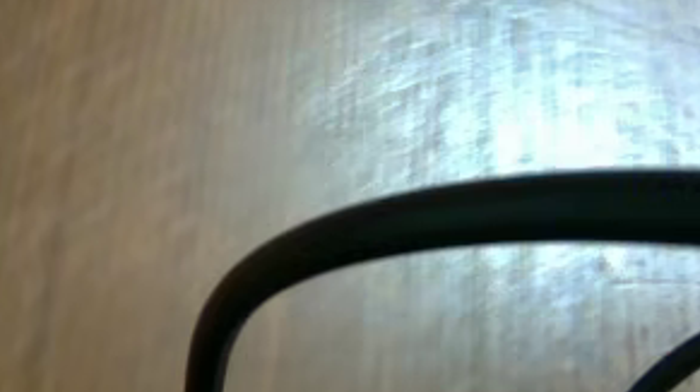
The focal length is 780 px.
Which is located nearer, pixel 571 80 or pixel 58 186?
pixel 58 186

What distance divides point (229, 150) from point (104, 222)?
0.85 inches

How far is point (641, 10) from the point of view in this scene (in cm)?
15.1

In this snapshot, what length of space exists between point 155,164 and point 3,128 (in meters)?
0.022

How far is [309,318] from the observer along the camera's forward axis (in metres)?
0.111

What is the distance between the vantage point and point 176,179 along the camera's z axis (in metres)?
0.110

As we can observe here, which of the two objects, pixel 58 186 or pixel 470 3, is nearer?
pixel 58 186

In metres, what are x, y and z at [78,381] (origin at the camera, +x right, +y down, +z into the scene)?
(-0.035, 0.024, 0.096)

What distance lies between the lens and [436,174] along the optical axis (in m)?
0.125

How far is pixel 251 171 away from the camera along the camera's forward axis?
115 millimetres

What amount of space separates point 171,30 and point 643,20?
8.4 cm

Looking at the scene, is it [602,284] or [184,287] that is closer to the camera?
[184,287]

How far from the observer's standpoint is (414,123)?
0.127 meters

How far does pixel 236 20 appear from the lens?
12.3 cm

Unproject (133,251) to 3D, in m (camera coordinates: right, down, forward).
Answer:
(-0.030, 0.008, 0.105)

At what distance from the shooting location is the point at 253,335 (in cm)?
10.7

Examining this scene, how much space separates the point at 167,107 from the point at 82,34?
17 millimetres

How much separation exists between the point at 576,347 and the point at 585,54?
5.1 centimetres

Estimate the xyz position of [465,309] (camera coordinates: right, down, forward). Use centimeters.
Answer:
(1.7, 1.7, 12.0)

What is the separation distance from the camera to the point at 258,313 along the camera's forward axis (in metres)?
0.106
